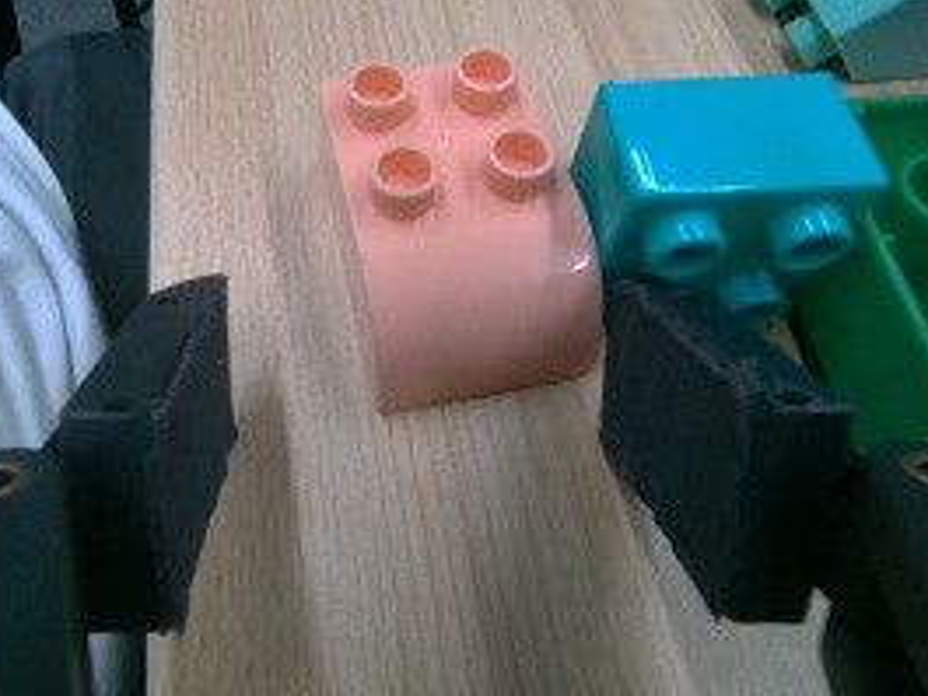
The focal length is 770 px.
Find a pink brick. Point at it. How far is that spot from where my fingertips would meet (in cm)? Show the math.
Where the fingertips would meet: at (416, 320), depth ≈ 11.2 cm
Pink brick: at (464, 232), depth ≈ 10.1 cm
Forward = object depth − fingertip depth = 10.1 − 11.2 = -1.1 cm
Right of the fingertips ≈ 0.5 cm
Down from the fingertips ≈ -1.2 cm
Total distance = √(forward² + right² + down²) = √((-1.1)² + 0.5² + (-1.2)²) = 1.7 cm
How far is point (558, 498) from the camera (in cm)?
10.3
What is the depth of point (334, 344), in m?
0.115
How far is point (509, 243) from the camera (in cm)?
10.0
